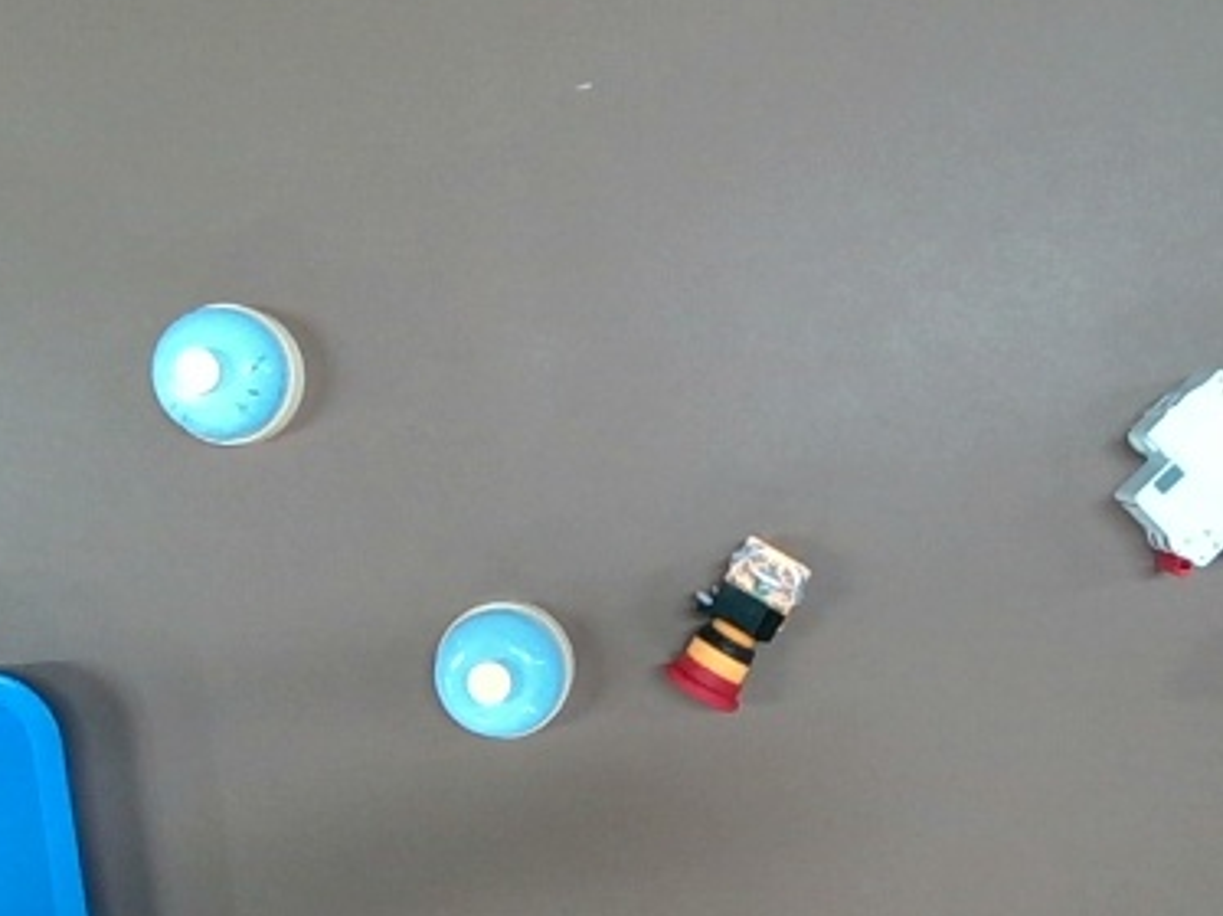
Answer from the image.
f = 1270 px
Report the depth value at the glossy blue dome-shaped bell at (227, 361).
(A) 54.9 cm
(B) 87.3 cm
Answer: A
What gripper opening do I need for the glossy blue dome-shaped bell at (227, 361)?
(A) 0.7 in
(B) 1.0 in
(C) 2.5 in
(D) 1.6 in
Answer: C
